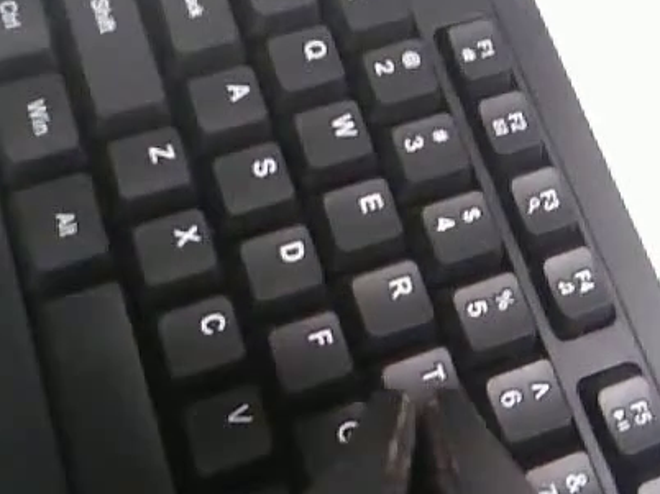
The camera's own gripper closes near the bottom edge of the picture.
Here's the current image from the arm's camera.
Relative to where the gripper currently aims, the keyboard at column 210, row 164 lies 42 mm to the left and 34 mm up.
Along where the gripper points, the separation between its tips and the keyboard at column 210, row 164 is 67 mm.
